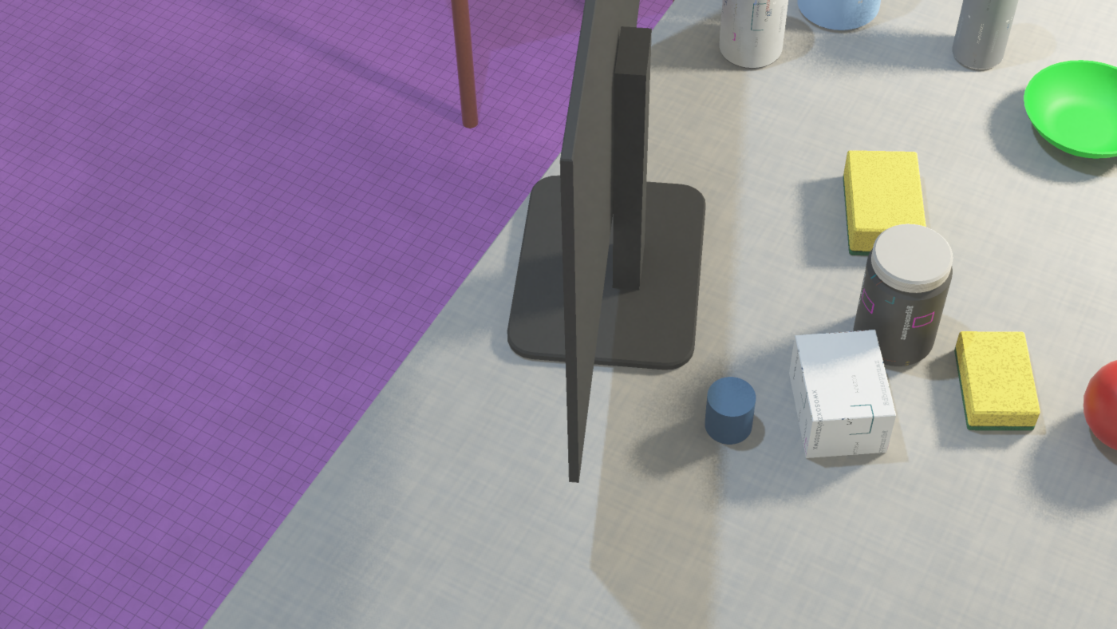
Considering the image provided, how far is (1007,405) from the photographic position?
1.381 m

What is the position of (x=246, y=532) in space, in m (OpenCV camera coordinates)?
(-0.445, 0.312, 2.312)

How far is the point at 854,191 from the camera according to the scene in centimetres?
152.1

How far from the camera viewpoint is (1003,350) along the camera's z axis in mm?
1417

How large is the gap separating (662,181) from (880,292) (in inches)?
11.62

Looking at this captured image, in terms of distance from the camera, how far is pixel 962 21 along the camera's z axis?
1.641 metres

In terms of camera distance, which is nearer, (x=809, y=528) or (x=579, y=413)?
(x=579, y=413)

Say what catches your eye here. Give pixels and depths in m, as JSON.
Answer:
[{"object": "sponge", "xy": [880, 195], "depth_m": 1.518}, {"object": "monitor", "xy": [642, 248], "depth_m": 1.485}]

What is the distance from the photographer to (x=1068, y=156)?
1595 millimetres

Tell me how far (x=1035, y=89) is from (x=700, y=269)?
1.335ft

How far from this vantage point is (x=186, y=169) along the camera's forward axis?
275.3cm

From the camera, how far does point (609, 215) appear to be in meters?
1.377

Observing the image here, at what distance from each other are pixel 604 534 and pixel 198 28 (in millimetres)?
1909

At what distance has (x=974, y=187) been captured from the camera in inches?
61.89

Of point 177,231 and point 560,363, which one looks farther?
point 177,231

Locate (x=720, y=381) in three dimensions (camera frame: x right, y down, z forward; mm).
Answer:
(138, 57, 1384)

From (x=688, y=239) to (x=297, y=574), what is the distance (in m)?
0.483
